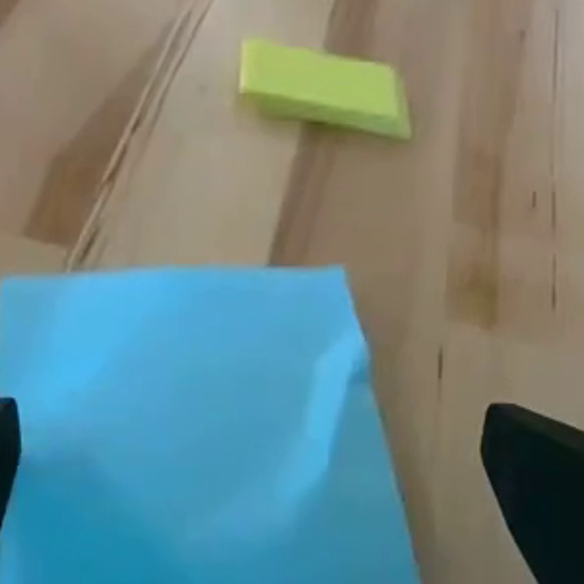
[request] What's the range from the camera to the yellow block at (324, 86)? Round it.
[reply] 17 cm
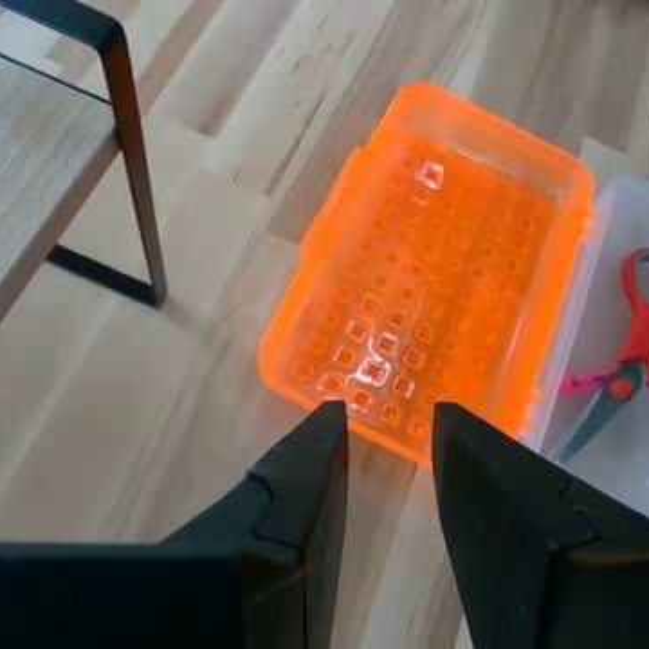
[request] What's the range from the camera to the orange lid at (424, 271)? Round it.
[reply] 35 cm
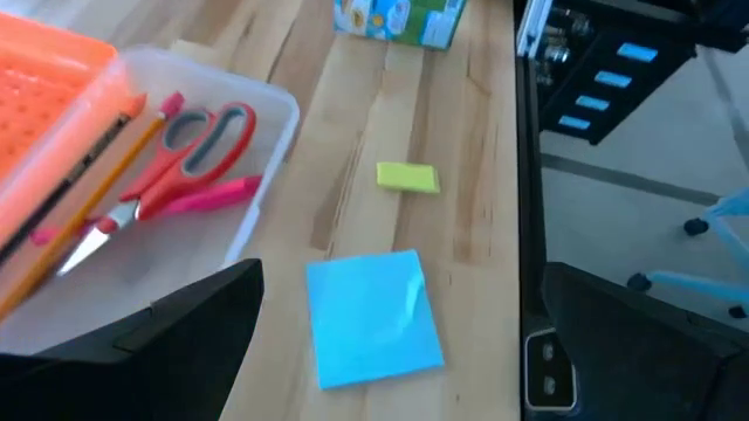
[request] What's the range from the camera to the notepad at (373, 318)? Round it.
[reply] 24 cm
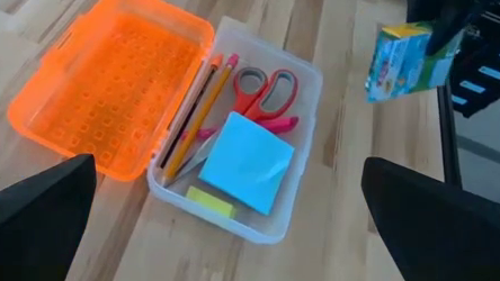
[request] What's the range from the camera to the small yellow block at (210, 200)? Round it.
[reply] 34 cm
